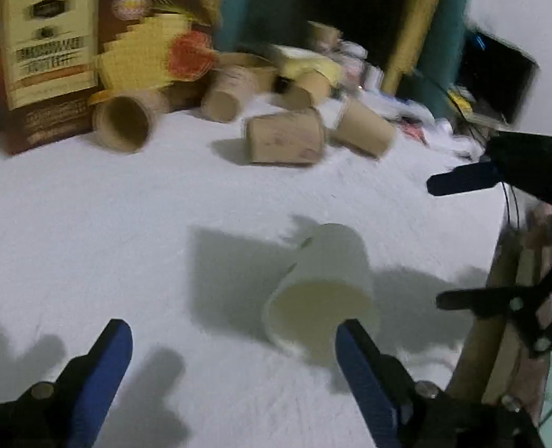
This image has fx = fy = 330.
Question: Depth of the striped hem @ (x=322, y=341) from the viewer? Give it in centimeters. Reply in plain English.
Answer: I can't spot any striped hem.

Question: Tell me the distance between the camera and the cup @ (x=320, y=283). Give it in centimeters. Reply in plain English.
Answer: Looks like 18 cm.

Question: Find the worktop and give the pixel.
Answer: (x=77, y=247)

